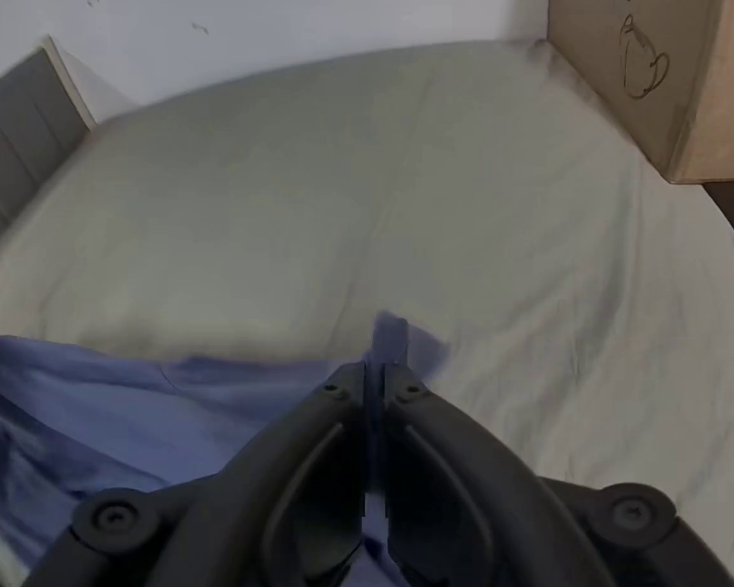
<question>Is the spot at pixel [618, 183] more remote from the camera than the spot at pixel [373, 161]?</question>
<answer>no</answer>
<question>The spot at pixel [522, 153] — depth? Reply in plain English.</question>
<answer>The spot at pixel [522, 153] appears at a camera distance of 43.5 centimeters.</answer>
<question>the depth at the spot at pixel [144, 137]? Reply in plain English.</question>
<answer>Measured from the camera, the spot at pixel [144, 137] is 73.0 centimeters away.</answer>
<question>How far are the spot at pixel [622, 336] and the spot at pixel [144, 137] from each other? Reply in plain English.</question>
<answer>The distance of the spot at pixel [622, 336] from the spot at pixel [144, 137] is about 100.1 centimeters.</answer>
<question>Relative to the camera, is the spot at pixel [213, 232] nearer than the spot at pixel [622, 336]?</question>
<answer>no</answer>
